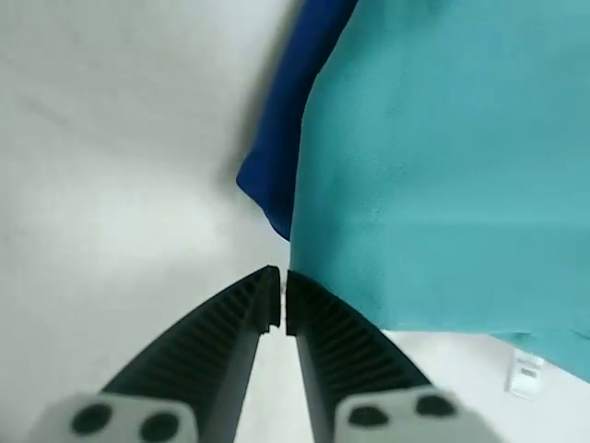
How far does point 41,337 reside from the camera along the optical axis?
0.17 m

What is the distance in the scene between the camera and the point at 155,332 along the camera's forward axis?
171 millimetres

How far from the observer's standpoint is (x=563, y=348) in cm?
15.2

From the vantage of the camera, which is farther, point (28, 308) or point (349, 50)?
point (28, 308)

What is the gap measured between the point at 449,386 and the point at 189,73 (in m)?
0.17

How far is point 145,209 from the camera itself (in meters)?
0.16

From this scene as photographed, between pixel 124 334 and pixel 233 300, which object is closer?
pixel 233 300

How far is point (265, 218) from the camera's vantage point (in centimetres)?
15.8

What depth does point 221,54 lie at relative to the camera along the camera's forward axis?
14.1 centimetres

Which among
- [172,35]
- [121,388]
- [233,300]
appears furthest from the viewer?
[172,35]

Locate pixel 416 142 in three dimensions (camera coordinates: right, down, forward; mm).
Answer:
(34, -24, 124)

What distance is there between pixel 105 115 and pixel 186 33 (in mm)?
40

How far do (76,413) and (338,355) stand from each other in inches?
2.04

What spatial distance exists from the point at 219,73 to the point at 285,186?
1.82 inches

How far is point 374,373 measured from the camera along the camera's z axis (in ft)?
0.29

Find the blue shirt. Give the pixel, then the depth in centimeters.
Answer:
(281, 157), 13.1 centimeters

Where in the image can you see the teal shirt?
[442,185]

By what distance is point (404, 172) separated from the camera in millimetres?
124

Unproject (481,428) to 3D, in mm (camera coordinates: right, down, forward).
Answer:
(30, 35, 71)
